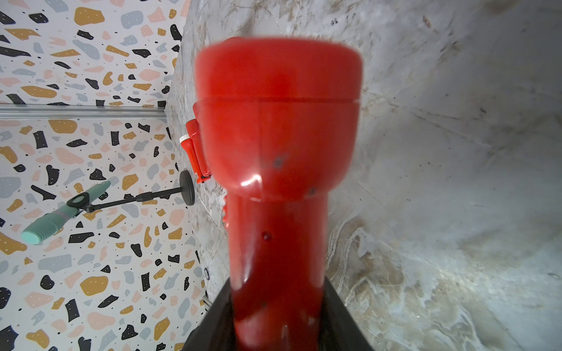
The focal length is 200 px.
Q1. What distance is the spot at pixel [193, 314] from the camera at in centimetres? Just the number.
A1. 75.5

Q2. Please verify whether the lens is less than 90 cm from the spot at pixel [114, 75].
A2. yes

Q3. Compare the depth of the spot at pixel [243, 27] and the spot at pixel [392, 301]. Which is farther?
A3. spot at pixel [243, 27]

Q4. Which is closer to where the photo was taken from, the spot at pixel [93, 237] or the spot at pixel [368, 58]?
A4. spot at pixel [368, 58]

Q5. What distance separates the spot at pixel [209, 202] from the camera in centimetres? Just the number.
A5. 54.4

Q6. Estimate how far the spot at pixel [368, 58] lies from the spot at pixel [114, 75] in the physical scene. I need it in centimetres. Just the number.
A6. 74.8

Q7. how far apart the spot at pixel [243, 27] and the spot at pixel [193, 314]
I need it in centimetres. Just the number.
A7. 88.7

